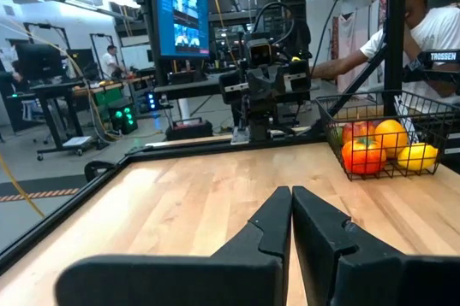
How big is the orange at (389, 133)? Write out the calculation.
Actual size ≈ 6.7 cm
Edge pixels: (381, 122), (401, 150)
Size in the image = √((401 - 381)² + (150 - 122)²) = 34 px
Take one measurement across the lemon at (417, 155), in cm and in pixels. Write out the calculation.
Actual size ≈ 5.2 cm
Edge pixels: (417, 143), (417, 170)
Size in the image = 170 - 143 = 27 px
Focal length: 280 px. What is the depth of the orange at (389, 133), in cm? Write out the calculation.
Depth = focal length · actual size / size in the image = 280 · 6.7 / 34 = 55.2 cm
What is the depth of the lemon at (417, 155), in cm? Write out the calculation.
Depth = focal length · actual size / size in the image = 280 · 5.2 / 27 = 53.9 cm
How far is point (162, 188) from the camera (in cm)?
58.5
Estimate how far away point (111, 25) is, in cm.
494.6
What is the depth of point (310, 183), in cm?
53.5
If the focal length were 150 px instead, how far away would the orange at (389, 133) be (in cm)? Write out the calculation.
Depth = focal length · actual size / size in the image = 150 · 6.7 / 34 = 29.6 cm
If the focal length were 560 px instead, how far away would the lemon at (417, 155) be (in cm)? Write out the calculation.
Depth = focal length · actual size / size in the image = 560 · 5.2 / 27 = 107.9 cm
